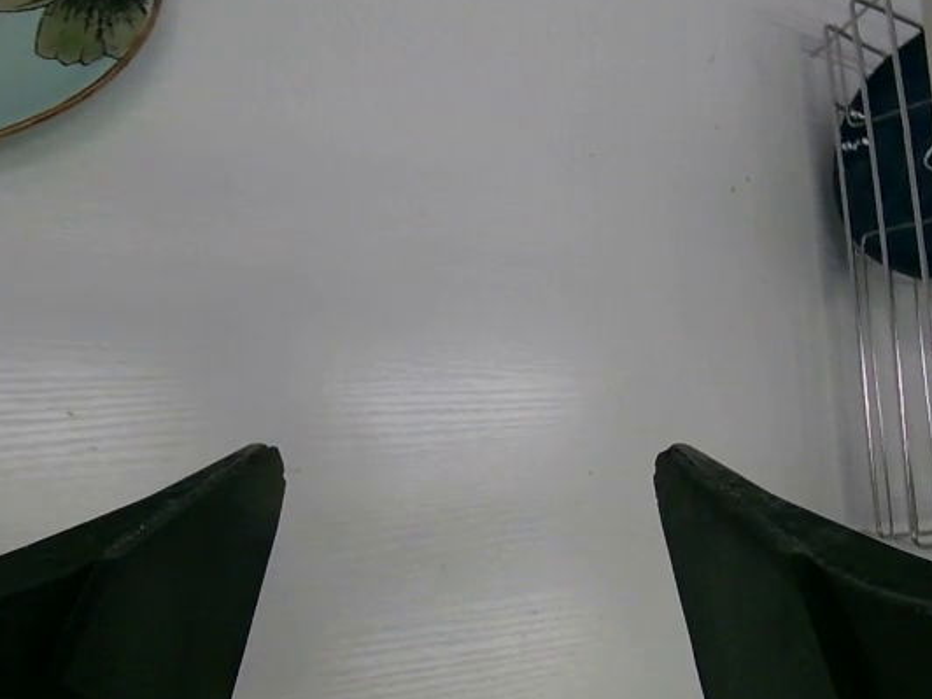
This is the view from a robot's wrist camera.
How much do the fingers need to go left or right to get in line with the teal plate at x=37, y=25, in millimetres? Roughly 173 millimetres to the left for the teal plate at x=37, y=25.
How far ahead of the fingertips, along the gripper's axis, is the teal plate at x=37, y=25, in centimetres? It's 19.3 centimetres.
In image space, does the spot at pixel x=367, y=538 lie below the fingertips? Yes.
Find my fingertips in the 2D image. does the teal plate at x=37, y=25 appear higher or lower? In the 2D image, the teal plate at x=37, y=25 appears higher than the fingertips.
